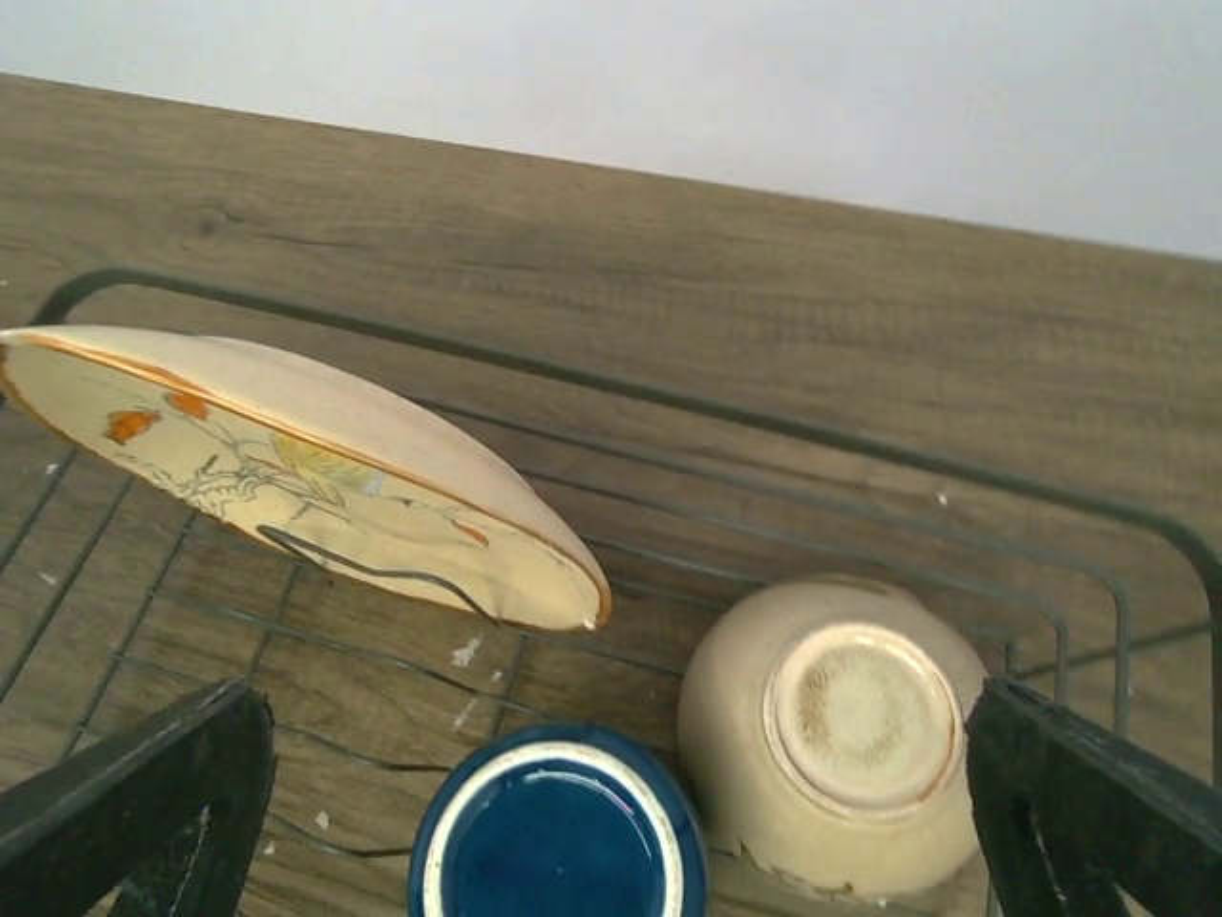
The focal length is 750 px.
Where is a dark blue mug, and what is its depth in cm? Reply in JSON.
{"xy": [562, 820], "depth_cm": 20.4}
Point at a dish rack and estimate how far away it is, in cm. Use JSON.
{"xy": [134, 600], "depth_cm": 34.5}
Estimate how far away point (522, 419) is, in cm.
37.3
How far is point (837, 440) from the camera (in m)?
0.24
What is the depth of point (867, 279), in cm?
39.5
